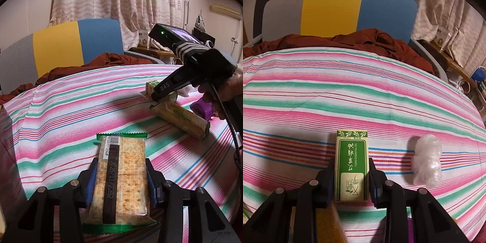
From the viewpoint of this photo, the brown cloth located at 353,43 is 33 cm away.
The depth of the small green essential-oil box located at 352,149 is 10 cm.
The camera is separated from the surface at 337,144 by 11 cm.
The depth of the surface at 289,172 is 10 cm.
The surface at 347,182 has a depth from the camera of 9 cm.
